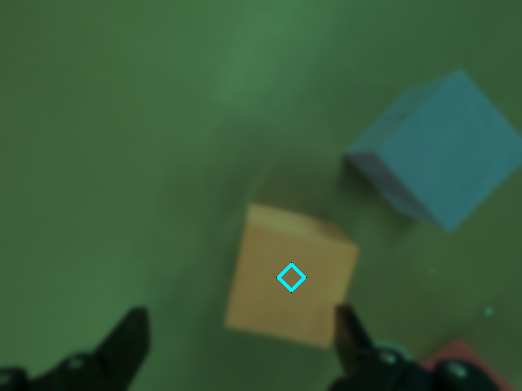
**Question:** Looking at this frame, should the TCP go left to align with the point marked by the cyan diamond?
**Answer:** no

